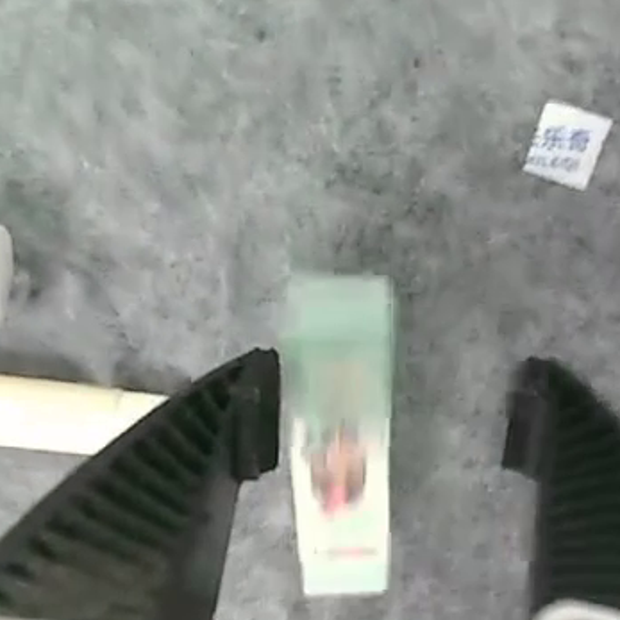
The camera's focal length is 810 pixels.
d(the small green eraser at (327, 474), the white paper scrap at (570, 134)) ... 7 cm.
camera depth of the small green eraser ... 13 cm.
